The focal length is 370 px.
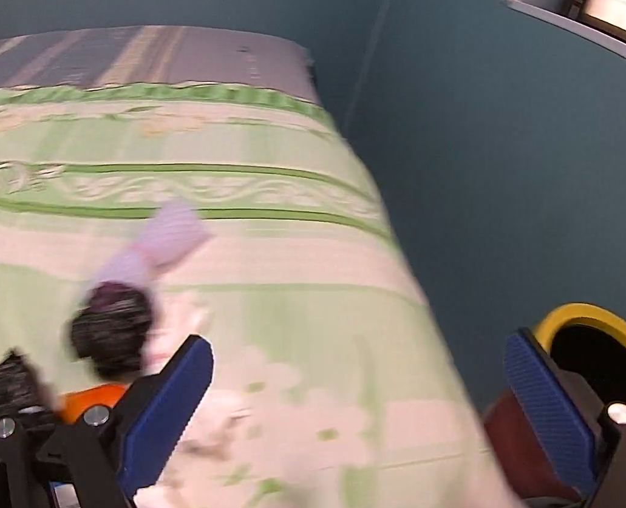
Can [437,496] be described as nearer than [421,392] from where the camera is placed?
Yes

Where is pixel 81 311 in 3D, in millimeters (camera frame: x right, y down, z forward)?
(-180, 46, 247)

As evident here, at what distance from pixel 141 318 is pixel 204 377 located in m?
0.173

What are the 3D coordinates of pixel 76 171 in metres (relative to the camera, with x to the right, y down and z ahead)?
(-0.326, -0.105, 0.427)

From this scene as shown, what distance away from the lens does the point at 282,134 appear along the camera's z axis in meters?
0.557

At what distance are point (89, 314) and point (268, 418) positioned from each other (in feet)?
0.507

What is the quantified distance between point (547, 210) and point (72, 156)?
0.806m

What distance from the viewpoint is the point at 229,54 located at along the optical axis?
1.016 meters

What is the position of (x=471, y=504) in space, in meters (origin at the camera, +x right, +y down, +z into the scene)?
(0.115, 0.199, 0.224)

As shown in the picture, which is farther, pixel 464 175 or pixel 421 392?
pixel 464 175

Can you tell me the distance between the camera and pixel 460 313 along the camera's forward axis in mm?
862

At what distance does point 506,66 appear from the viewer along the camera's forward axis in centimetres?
67.9

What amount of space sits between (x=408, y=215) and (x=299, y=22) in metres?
0.934

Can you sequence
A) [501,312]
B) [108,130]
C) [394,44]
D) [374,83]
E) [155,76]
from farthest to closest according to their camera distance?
[374,83], [394,44], [155,76], [501,312], [108,130]

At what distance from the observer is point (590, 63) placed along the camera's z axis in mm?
458

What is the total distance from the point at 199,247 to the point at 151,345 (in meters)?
0.139

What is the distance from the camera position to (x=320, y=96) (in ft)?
5.204

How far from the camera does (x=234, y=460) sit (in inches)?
9.14

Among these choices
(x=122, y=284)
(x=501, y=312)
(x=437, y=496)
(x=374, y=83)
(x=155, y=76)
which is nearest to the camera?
(x=437, y=496)

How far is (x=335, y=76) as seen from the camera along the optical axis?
5.014 ft

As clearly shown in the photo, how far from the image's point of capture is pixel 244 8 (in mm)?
1259

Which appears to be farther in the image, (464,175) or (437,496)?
(464,175)

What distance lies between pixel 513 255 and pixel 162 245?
65.8 centimetres
